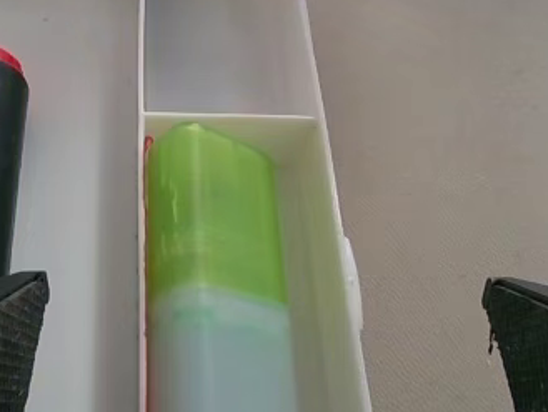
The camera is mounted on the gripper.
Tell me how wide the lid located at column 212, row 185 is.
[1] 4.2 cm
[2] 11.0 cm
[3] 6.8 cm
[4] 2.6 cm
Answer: 4
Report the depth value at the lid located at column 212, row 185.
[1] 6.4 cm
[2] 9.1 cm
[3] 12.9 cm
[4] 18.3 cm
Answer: 3
